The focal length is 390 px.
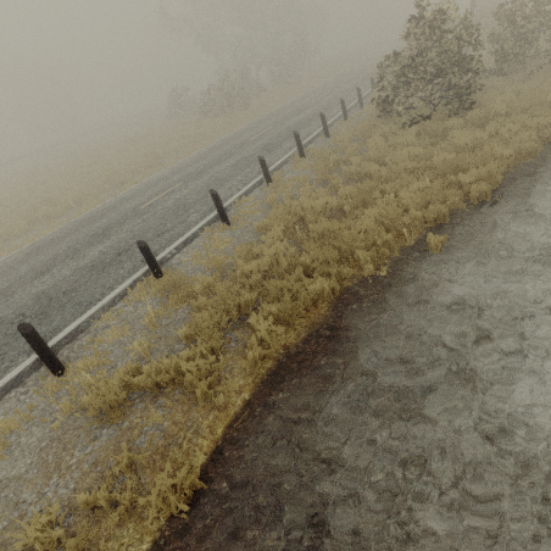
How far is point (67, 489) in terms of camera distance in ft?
16.3

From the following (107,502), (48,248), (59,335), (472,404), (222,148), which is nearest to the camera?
(472,404)

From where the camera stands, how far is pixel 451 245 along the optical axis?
695 cm

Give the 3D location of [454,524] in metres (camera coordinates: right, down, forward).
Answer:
(1.61, 2.22, 3.48)

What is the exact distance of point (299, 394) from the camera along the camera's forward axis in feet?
17.2

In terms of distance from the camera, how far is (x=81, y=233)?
43.2 ft

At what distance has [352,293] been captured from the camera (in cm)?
667

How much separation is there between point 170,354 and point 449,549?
461 centimetres

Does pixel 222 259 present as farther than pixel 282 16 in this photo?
No

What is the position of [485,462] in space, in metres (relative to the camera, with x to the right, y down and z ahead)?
(2.09, 1.85, 3.79)

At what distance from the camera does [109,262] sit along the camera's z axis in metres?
10.2

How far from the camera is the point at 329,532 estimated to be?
379 centimetres

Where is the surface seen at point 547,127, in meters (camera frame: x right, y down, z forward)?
(7.27, -3.95, 9.49)

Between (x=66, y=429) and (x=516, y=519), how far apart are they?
553 centimetres

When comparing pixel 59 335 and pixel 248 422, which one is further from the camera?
pixel 59 335

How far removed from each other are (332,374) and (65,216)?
15.7 m

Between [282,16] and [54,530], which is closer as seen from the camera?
[54,530]

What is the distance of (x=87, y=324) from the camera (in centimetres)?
809

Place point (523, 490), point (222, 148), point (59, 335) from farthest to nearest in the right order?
point (222, 148), point (59, 335), point (523, 490)

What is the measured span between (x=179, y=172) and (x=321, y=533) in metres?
15.5

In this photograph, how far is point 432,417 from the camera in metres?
4.36
